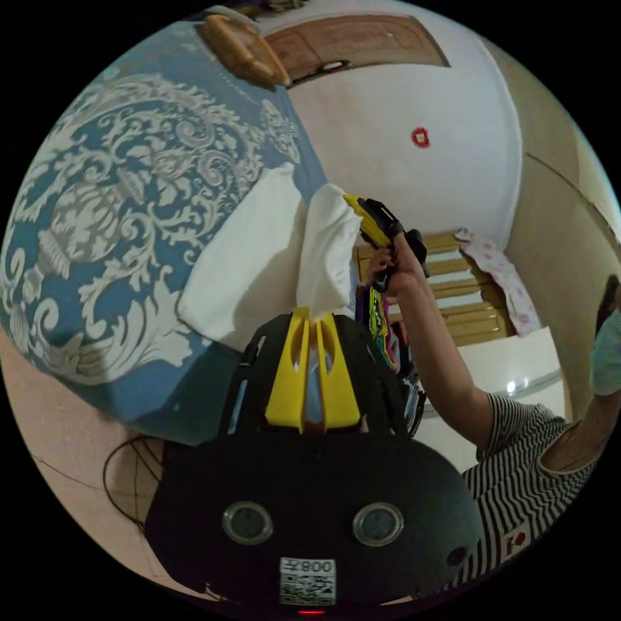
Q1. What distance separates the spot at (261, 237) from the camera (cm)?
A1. about 35.9 cm

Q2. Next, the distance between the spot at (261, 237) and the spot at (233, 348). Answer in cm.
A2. about 24.0 cm

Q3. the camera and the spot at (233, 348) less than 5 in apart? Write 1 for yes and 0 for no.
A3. 0

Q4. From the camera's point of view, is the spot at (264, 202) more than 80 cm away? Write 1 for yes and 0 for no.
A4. 0

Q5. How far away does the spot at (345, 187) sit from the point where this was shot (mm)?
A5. about 2715 mm

